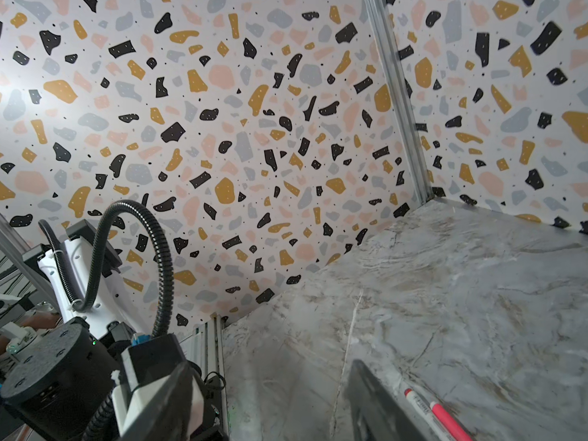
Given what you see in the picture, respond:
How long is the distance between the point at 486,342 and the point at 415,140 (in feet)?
1.78

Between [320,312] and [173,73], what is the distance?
2.072 feet

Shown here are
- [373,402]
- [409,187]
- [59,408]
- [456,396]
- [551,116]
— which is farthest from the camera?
[409,187]

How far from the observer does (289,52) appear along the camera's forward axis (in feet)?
2.24

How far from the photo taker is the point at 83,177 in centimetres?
60.2

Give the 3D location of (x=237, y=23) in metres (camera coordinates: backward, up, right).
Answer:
(-0.637, 0.442, -0.138)

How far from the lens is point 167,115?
2.080ft

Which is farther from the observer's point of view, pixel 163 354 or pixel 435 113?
pixel 435 113

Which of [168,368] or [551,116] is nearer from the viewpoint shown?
[168,368]

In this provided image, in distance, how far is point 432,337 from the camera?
479 mm

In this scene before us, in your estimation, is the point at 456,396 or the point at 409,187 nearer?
the point at 456,396

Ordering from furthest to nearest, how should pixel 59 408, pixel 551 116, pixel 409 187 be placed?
1. pixel 409 187
2. pixel 551 116
3. pixel 59 408

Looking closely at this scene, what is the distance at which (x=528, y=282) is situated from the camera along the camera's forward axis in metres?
0.50

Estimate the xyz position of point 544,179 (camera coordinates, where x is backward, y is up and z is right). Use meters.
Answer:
(-0.575, 0.075, 0.487)

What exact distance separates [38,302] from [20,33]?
61.1 centimetres

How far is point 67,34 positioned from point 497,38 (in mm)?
859

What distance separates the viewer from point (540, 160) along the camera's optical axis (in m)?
0.56

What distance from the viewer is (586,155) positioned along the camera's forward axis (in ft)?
1.64

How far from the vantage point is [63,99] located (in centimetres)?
55.8

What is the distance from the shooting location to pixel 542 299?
464 millimetres

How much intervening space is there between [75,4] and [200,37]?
0.845ft

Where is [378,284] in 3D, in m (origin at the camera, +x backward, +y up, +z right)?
(-0.633, -0.136, 0.189)

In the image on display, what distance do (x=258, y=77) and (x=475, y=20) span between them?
452 mm
